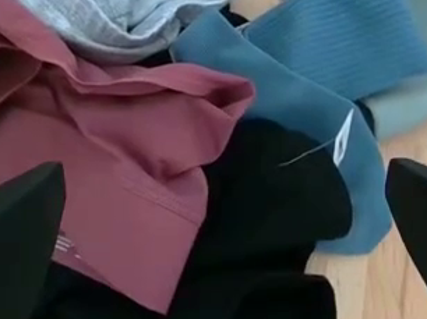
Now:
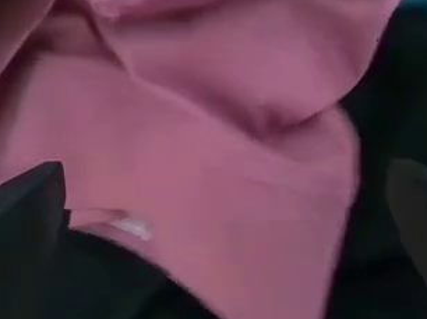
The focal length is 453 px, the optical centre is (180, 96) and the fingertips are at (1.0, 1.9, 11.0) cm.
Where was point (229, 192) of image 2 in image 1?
[128, 212]
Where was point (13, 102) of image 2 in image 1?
out of view
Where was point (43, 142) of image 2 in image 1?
[3, 170]
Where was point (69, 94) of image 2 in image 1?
[30, 139]
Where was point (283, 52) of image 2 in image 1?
[178, 131]
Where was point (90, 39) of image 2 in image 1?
[51, 104]
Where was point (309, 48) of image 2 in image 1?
[193, 131]
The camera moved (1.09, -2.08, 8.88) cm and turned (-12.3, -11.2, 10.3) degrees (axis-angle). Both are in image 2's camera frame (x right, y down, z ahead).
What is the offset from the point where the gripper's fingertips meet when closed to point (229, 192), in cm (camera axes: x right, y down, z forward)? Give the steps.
Match in image 1: (128, 212)
Lens distortion: small
Corrected for the turn = (128, 212) rotated by (12.3, 11.2, -10.3) degrees = (229, 112)
Shift in y = 112 - 192 = -80 px
Pixels from centre = 112 - 96 = 16 px
Depth = (focal length * move down - pixels from centre * move ahead) / shift = (453 * (-2.08) - 16 * 8.88) / (-80) = (-942.24 - 142.08) / (-80) = -1084.32 / (-80) = 13.6 cm
Right of the camera = (x - centre x) * depth / focal length = (229 - 180) * 13.6 / 453 = 1.5 cm
Down from the camera = (y - centre y) * depth / focal length = (192 - 96) * 13.6 / 453 = 2.9 cm
From the fingertips = (right, down, depth) - fingertips = (1.5, 2.9, 13.6) - (1.0, 1.9, 11.0) = (0.5, 1.0, 2.6) cm
Between the fingers? no
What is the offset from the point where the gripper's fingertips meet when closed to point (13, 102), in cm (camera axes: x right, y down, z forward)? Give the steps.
Match in image 1: out of view, so can't triangulate
Estimated depth: about 18.7 cm
Right of the camera = (x - centre x) * depth / focal length = (13 - 180) * 18.7 / 453 = -6.9 cm
Down from the camera = (y - centre y) * depth / focal length = (102 - 96) * 18.7 / 453 = 0.2 cm
From the fingertips = (right, down, depth) - fingertips = (-6.9, 0.2, 18.7) - (1.0, 1.9, 11.0) = (-7.9, -1.7, 7.7) cm
Between the fingers? no
